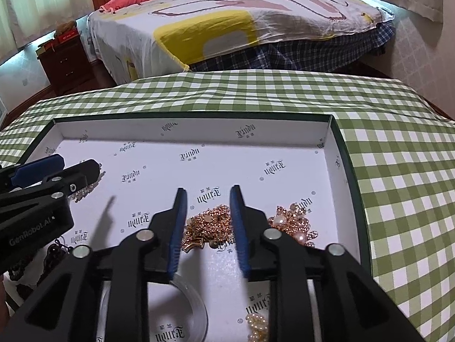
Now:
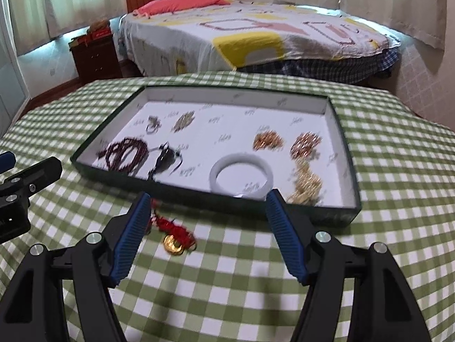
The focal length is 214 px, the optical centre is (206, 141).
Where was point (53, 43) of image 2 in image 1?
[22, 53]
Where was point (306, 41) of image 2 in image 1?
[287, 17]
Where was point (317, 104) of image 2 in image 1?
[311, 131]
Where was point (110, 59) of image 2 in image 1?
[80, 61]
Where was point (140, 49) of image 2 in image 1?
[103, 48]
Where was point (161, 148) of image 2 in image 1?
hidden
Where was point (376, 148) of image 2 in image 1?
[408, 208]
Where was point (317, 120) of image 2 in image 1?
[311, 159]
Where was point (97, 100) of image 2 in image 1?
[22, 137]
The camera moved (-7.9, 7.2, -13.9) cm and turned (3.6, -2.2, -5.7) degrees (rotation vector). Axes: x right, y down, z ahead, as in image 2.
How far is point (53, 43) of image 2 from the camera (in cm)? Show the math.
In image 1: (22, 53)
Lens distortion: too large to triangulate
Depth ≈ 174.4 cm
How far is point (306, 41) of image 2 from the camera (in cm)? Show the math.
In image 1: (287, 17)
Lens distortion: too large to triangulate
Depth ≈ 59.5 cm
